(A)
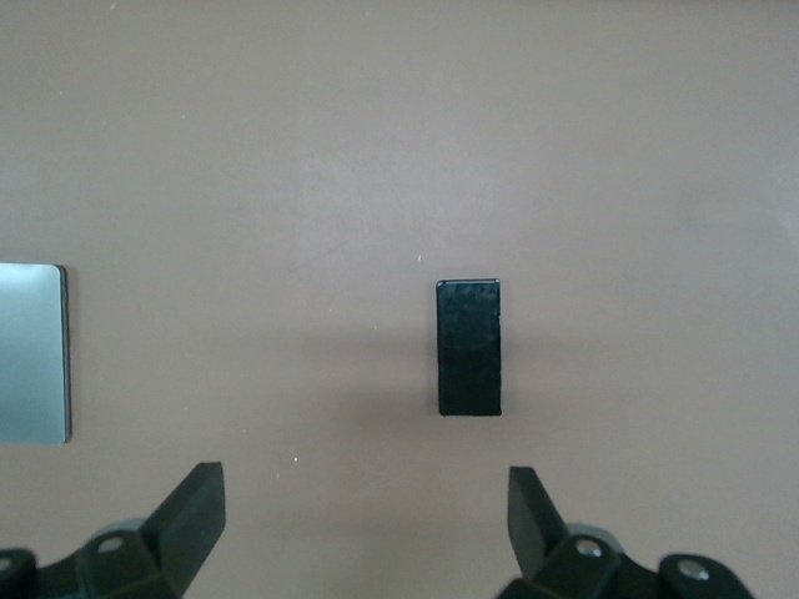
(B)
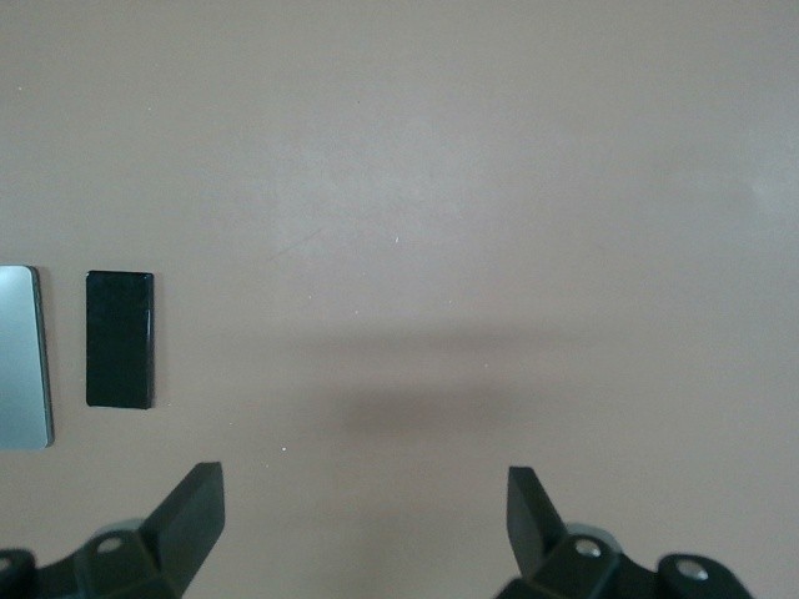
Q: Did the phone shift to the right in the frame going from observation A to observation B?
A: no
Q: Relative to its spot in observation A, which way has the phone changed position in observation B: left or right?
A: left
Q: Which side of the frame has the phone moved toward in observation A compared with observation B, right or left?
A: right
